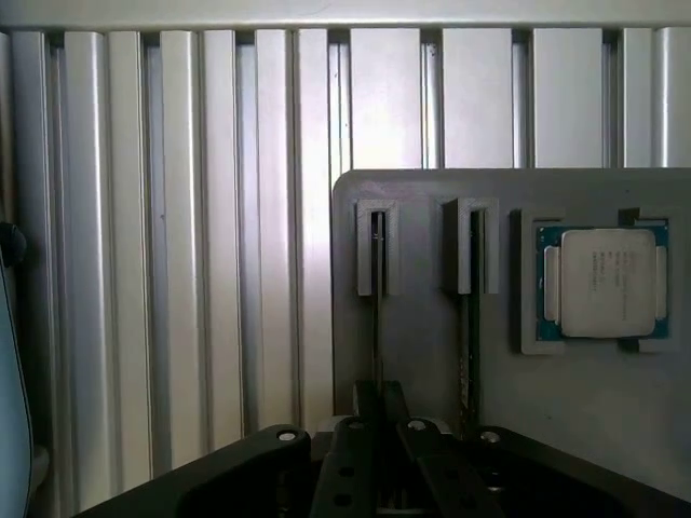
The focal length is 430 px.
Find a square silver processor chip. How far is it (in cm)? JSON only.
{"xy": [608, 263], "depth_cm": 16.4}
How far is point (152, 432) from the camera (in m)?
0.183
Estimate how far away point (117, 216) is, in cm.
18.0
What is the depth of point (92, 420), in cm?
18.1
